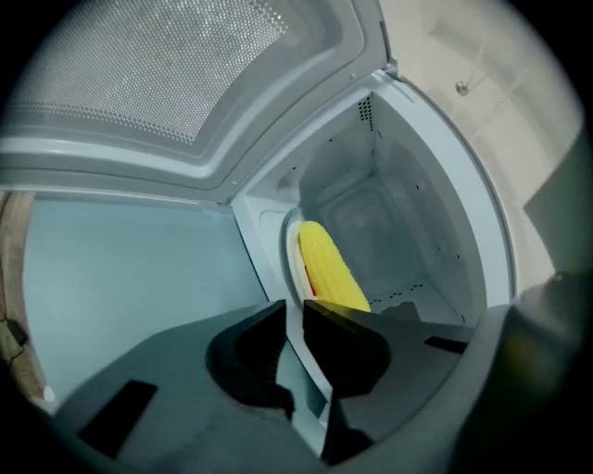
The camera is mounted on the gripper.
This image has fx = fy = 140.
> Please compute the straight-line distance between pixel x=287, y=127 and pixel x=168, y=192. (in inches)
approximately 5.6 inches
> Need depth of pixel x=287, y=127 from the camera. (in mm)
approximately 113 millimeters
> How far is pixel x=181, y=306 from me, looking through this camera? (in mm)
approximately 94 millimeters
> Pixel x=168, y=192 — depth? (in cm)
approximately 11.7 centimeters
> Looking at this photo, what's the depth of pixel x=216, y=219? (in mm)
approximately 165 millimeters
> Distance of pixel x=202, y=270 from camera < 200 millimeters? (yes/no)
yes
